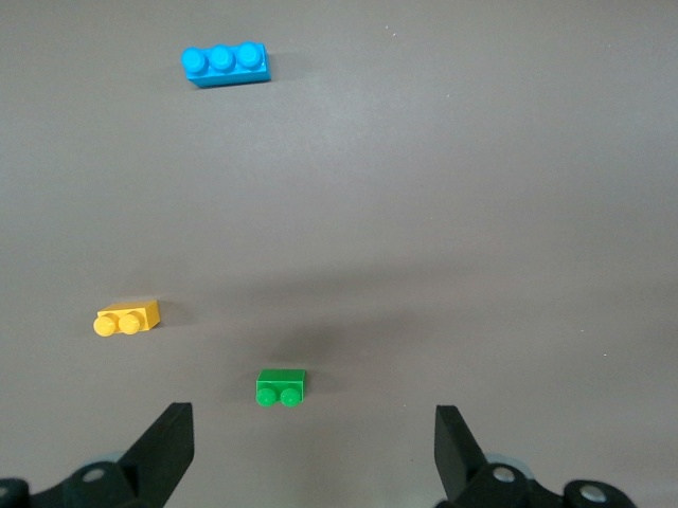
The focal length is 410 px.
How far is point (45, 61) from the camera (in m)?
0.503
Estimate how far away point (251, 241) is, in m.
0.551
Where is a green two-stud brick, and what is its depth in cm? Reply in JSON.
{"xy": [279, 385], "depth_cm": 54.5}
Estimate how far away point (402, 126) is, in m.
0.531
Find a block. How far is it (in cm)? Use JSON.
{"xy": [219, 66], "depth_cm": 46.5}
